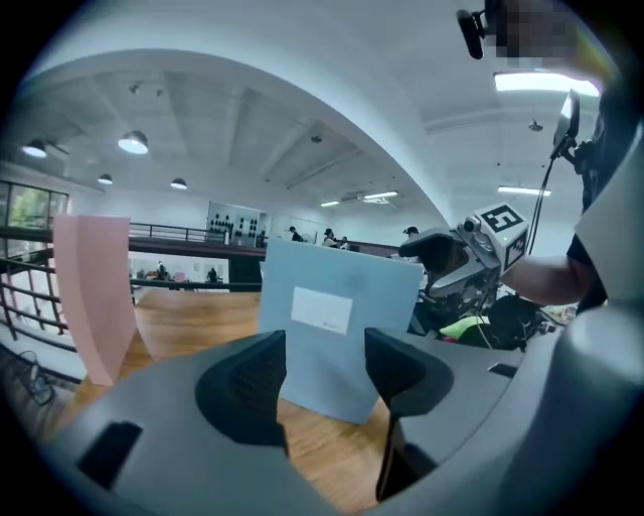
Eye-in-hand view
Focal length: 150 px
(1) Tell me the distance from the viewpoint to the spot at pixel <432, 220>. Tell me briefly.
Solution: About 14.8 feet.
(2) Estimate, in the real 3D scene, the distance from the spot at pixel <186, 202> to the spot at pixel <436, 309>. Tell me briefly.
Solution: 25.6 feet or so.
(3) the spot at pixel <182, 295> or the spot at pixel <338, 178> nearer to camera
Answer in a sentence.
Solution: Pretty sure it's the spot at pixel <182, 295>.
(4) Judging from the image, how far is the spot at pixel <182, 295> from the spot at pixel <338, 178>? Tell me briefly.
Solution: approx 17.7 feet
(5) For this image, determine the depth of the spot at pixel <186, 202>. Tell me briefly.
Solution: Depth: 15.0 feet.
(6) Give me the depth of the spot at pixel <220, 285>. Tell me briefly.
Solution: 2.6 feet, roughly.
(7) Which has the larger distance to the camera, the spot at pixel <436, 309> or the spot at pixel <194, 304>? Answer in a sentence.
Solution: It's the spot at pixel <436, 309>.
